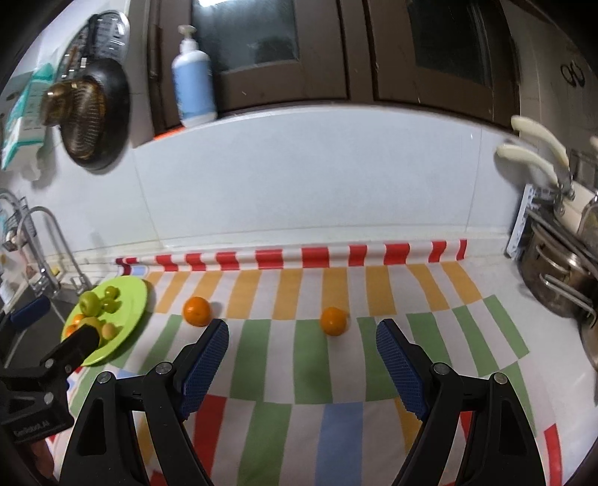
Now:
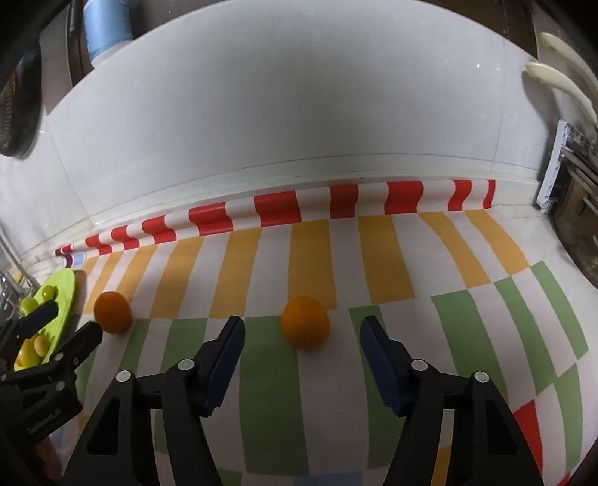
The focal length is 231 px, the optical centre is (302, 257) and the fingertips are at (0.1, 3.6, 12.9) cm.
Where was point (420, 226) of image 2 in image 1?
[405, 272]
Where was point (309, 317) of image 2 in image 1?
[337, 318]
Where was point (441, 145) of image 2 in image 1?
[427, 216]
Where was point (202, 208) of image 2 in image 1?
[265, 251]
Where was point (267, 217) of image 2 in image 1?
[307, 262]
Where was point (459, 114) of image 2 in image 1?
[441, 194]
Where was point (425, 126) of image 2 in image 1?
[415, 205]
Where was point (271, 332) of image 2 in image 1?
[312, 328]
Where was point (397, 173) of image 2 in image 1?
[394, 238]
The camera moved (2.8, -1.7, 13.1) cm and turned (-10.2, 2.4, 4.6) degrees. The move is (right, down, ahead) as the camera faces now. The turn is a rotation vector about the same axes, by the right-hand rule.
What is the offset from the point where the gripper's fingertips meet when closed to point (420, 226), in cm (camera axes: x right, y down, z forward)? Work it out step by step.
In image 1: (405, 272)
Lens distortion: large, but it has little effect on this depth
Without the rotation = (405, 272) rotated by (10.2, -2.4, -4.6) degrees = (394, 223)
Shift in x = 394 - 420 = -26 px
Pixels from centre = 394 - 302 = 92 px
Depth = (focal length * move right - pixels from centre * move ahead) / shift = (231 * 2.8 - 92 * 13.1) / (-26) = (646.8 - 1205.2) / (-26) = -558.4 / (-26) = 21.5 cm
Right of the camera ~ 12.2 cm
Down from the camera ~ -3.3 cm
Offset = (right, down, depth) - fingertips = (12.2, -3.3, 21.5) - (0.1, 3.6, 12.9) = (12.1, -6.9, 8.6) cm
Between the fingers? no
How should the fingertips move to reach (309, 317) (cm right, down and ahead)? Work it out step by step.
In image 1: (337, 318)
Lens distortion: small
Without the rotation = (337, 318) rotated by (10.2, -2.4, -4.6) degrees = (329, 273)
Shift in y = 273 - 317 = -44 px
Pixels from centre = 273 - 257 = 16 px
Depth = (focal length * move down - pixels from centre * move ahead) / shift = (231 * (-1.7) - 16 * 13.1) / (-44) = (-392.7 - 209.6) / (-44) = -602.3 / (-44) = 13.7 cm
Right of the camera = (x - centre x) * depth / focal length = (309 - 302) * 13.7 / 231 = 0.4 cm
Down from the camera = (y - centre y) * depth / focal length = (317 - 257) * 13.7 / 231 = 3.6 cm
Offset = (right, down, depth) - fingertips = (0.4, 3.6, 13.7) - (0.1, 3.6, 12.9) = (0.3, 0.0, 0.8) cm
Between the fingers? maybe
